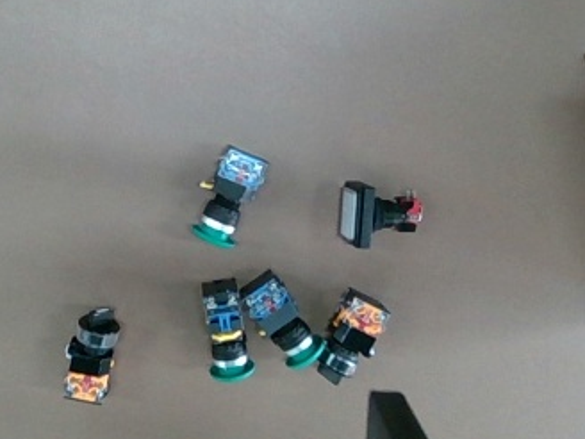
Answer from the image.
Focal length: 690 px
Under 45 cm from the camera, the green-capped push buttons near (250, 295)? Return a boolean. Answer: false
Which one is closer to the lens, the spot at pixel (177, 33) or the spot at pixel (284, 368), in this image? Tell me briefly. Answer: The spot at pixel (177, 33).
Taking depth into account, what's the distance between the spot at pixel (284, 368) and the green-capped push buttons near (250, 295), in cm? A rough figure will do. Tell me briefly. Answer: Just about 9 cm.
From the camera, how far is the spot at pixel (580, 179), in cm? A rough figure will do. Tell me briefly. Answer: 62 cm, roughly.
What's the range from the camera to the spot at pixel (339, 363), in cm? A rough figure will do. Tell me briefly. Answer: 60 cm from the camera.
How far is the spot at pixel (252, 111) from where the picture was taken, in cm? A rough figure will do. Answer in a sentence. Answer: The camera is 56 cm from the spot at pixel (252, 111).
